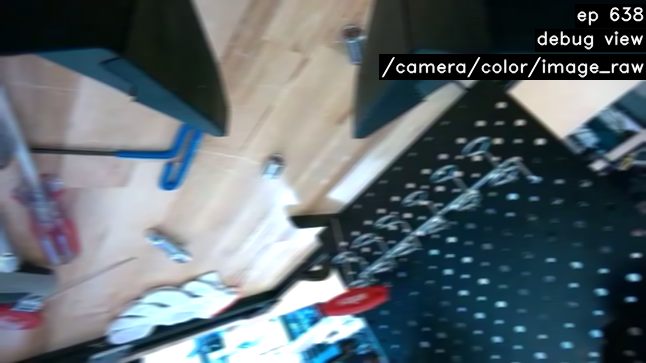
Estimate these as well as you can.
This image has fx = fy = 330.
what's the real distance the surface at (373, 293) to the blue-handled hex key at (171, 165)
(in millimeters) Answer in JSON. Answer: {"result_mm": 258}
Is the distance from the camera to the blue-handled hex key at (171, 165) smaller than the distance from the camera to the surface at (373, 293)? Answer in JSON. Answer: {"result": true}
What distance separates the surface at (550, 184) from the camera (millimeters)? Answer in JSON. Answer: {"result_mm": 298}
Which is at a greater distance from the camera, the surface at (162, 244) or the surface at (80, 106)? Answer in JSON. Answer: {"result": "surface at (162, 244)"}
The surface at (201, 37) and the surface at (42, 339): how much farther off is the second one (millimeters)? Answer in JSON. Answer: {"result_mm": 304}
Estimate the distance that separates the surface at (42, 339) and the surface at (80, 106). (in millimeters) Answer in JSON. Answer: {"result_mm": 366}
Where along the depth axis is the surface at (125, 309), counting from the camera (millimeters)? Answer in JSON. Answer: {"result_mm": 421}
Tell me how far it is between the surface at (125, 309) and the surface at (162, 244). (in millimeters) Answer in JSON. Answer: {"result_mm": 167}
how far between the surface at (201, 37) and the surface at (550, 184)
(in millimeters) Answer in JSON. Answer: {"result_mm": 325}
